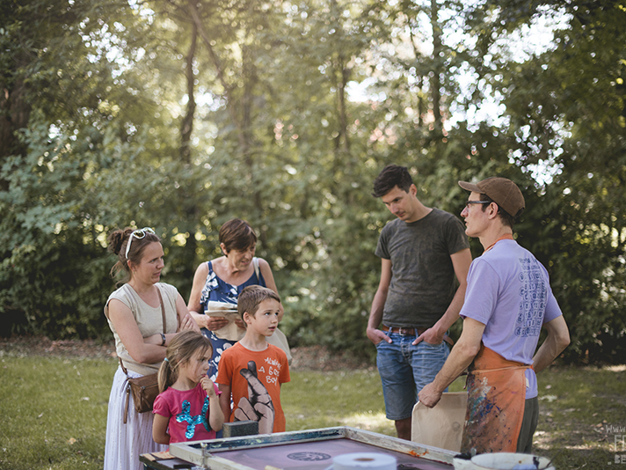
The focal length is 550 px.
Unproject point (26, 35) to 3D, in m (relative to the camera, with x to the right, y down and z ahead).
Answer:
(-4.20, -2.92, 8.18)

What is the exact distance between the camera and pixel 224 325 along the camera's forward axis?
356 cm

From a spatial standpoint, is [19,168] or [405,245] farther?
[19,168]

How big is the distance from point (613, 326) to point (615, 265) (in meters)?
0.85

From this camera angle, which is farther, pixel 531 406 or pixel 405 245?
pixel 405 245

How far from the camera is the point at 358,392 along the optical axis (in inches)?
279

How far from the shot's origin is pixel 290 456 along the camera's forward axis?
6.95 ft

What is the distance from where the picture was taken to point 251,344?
3121mm

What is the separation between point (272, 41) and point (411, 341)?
8987 mm

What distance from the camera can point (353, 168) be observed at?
32.0 ft

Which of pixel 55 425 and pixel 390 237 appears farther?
pixel 55 425

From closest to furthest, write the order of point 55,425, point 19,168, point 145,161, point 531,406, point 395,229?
point 531,406 → point 395,229 → point 55,425 → point 19,168 → point 145,161

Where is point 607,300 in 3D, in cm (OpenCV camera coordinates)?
(407, 91, 764)

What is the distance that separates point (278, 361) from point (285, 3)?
33.7 feet

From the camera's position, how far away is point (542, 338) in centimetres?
749

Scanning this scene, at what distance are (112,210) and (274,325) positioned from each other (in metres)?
7.08

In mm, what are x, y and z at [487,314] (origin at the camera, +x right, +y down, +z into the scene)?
(710, 324, 2249)

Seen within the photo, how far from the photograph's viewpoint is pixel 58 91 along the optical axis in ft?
30.6

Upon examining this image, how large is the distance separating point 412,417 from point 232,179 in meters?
8.56

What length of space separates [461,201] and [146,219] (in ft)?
17.4

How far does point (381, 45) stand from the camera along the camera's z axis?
381 inches

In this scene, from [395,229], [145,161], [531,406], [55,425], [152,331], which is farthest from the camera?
[145,161]

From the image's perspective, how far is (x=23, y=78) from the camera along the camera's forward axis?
827cm
